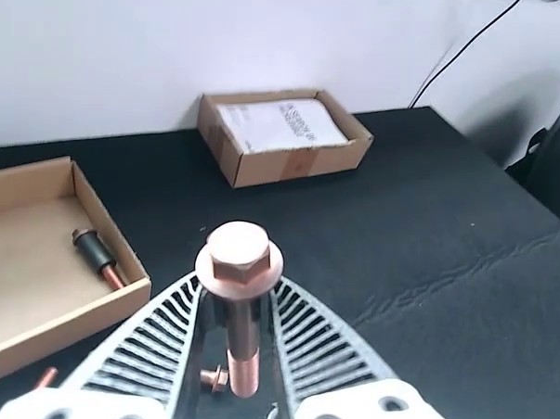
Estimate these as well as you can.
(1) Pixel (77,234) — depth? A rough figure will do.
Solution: 35 cm
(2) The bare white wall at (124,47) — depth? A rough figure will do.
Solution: 41 cm
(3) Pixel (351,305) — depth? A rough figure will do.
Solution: 41 cm
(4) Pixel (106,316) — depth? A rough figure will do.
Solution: 31 cm
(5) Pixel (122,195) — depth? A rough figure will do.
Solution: 40 cm
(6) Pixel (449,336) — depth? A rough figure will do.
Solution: 43 cm
